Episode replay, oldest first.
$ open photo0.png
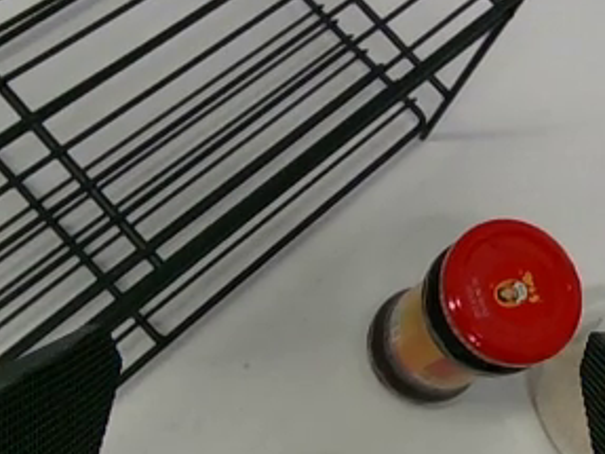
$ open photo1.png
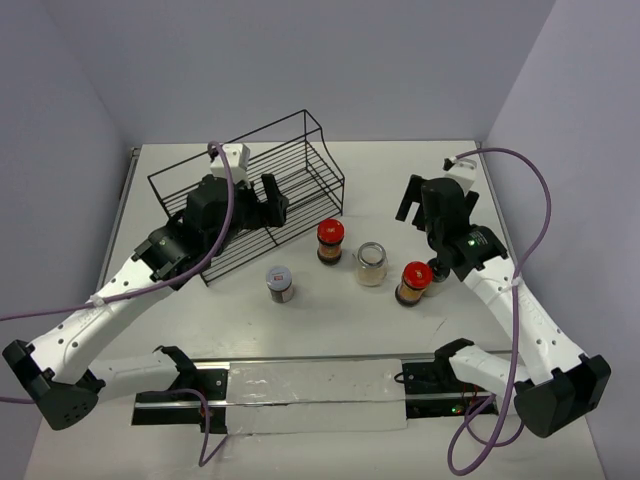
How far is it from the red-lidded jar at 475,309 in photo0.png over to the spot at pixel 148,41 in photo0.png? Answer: 23.7 cm
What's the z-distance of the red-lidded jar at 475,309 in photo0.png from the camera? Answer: 34.3 cm
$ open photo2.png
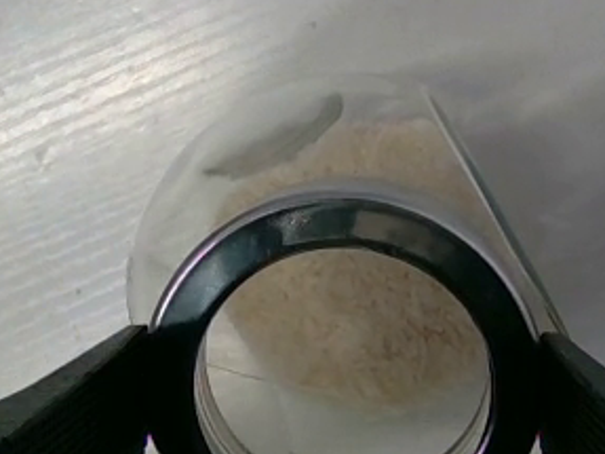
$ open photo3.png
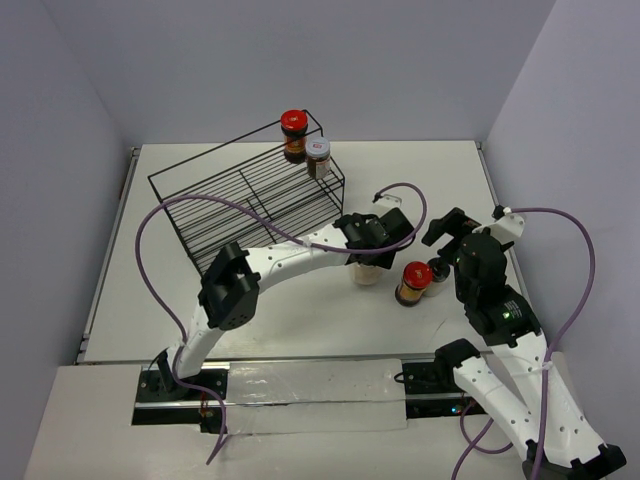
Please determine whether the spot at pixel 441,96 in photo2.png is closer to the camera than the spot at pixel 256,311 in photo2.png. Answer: no
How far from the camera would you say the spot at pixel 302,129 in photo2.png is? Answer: 23.0 cm
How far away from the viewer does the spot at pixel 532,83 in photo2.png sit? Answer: 22.1 cm
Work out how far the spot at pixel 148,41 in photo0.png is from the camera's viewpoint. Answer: 46.0 cm
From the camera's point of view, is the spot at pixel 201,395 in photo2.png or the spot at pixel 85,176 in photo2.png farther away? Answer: the spot at pixel 85,176 in photo2.png
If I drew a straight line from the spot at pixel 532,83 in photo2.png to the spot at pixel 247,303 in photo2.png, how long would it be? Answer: 11.8 cm
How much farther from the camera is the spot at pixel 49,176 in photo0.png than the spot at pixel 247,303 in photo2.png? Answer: 32.0 cm
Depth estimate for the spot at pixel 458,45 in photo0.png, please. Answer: 38.3 cm
